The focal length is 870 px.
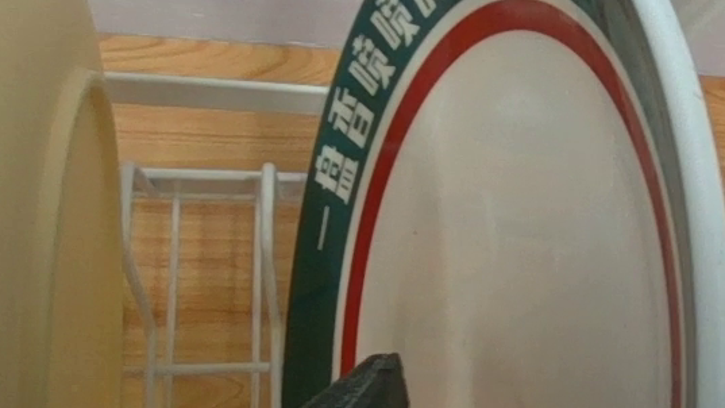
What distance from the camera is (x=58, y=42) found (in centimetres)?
14.4

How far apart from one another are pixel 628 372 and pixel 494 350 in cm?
5.1

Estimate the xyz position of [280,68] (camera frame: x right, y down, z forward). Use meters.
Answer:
(-0.032, -0.056, 0.382)

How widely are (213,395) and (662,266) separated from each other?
23.1 cm

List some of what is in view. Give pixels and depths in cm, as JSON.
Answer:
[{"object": "dark-rimmed plate", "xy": [535, 203], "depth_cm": 16.3}]

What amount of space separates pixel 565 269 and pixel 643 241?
0.094ft

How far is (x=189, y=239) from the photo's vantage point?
336mm

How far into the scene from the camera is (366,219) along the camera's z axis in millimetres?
234

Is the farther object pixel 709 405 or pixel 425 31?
pixel 425 31

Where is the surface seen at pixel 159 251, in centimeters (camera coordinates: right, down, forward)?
(-7.0, 1.8, 33.3)

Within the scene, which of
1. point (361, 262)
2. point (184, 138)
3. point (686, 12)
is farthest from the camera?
point (184, 138)

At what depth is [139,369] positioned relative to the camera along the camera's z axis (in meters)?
0.314

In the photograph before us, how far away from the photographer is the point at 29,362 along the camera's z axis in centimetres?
12.0

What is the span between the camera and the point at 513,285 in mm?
169

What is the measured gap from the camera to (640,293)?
0.404 ft

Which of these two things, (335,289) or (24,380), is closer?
(24,380)

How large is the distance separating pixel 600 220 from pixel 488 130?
48 millimetres

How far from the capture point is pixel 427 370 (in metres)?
0.205
